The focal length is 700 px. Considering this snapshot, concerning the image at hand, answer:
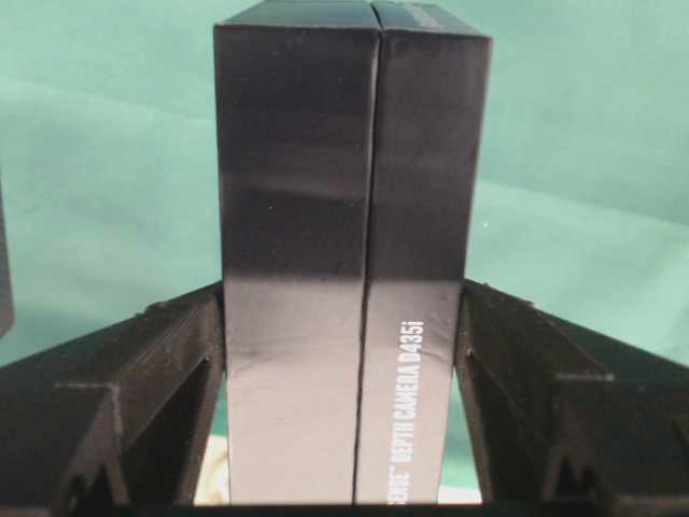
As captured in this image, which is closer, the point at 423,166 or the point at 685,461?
the point at 685,461

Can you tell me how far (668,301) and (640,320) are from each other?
0.023 meters

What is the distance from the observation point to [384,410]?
15.3 cm

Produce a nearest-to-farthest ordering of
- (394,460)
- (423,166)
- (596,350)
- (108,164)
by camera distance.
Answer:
(596,350) → (423,166) → (394,460) → (108,164)

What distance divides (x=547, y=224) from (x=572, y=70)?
0.100m

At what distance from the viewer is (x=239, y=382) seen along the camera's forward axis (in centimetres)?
15.0

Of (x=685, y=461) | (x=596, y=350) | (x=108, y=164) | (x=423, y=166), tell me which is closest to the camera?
(x=685, y=461)

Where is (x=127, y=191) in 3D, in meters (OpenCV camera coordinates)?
(-0.150, -0.054, 0.492)

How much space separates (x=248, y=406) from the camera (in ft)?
0.501

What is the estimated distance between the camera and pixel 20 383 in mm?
93

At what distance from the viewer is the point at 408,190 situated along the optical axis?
13.0cm

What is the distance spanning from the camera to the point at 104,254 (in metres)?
0.510

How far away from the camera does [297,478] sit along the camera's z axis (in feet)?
0.531

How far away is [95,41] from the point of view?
1.505 feet

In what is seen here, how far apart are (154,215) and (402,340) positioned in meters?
0.384

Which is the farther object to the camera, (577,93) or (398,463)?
(577,93)

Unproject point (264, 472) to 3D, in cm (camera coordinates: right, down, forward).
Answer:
(-1.8, 4.7, 16.1)

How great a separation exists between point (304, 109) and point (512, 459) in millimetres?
71

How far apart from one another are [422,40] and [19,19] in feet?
1.402

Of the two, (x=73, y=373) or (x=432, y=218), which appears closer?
(x=73, y=373)

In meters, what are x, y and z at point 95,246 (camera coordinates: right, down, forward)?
(-0.178, -0.016, 0.509)

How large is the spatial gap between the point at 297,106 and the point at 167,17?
0.366 meters

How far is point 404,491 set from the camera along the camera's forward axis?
16.3 cm
